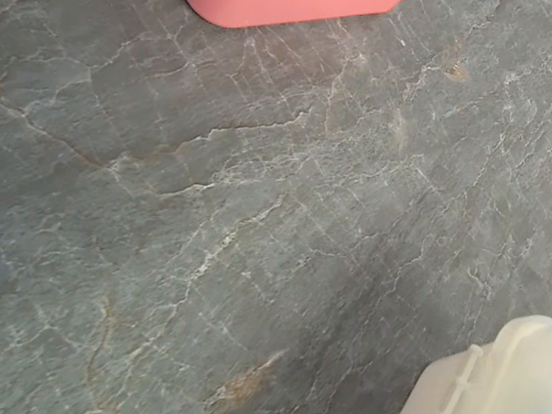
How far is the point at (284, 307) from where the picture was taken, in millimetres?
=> The point at (284, 307) sits about 279 millimetres away.
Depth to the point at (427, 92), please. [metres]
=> Around 0.360 metres.
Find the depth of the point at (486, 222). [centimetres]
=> That's 35.1 centimetres.
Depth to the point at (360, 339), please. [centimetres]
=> It's roughly 29.0 centimetres from the lens.
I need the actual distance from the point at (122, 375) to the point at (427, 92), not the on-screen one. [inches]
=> Roughly 9.1 inches in a straight line.
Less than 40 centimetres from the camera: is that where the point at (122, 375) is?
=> Yes
